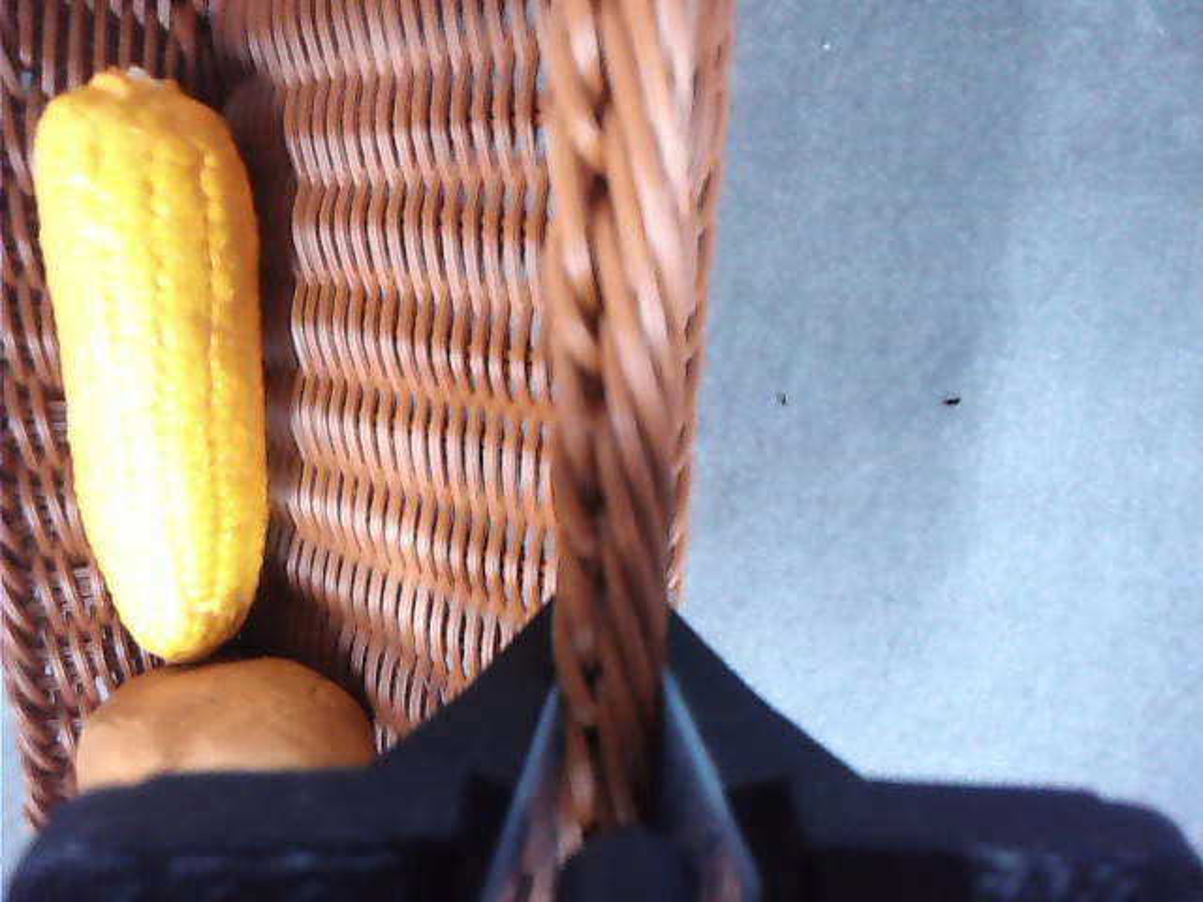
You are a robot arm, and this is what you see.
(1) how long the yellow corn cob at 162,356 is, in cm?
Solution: It measures roughly 13.4 cm.
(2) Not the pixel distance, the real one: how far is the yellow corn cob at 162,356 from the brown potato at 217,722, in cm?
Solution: About 8.3 cm.
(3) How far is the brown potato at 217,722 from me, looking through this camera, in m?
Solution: About 0.193 m from the camera.
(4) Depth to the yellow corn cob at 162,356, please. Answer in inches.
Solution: 7.3 in.
